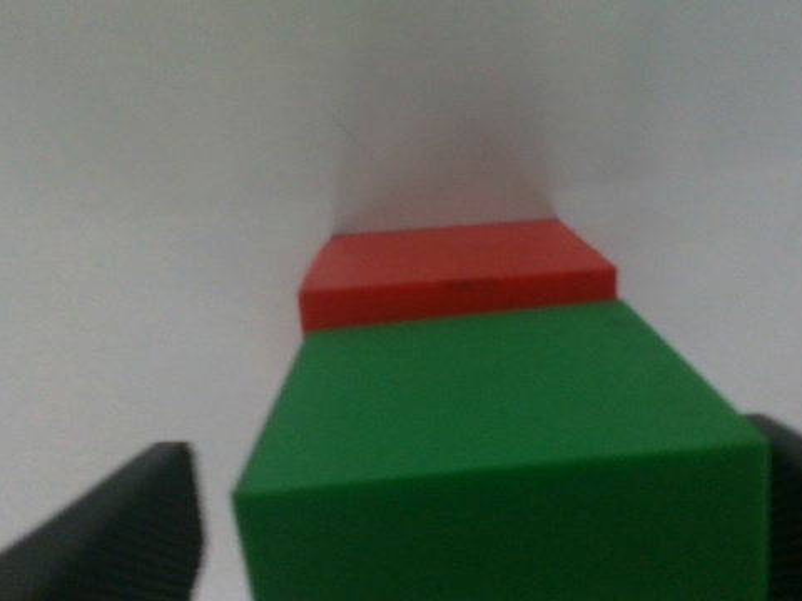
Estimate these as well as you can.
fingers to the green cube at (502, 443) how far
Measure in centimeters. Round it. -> The gap between the jaw tips and the green cube at (502, 443) is about 3 centimeters.
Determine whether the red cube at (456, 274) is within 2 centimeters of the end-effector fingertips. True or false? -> false
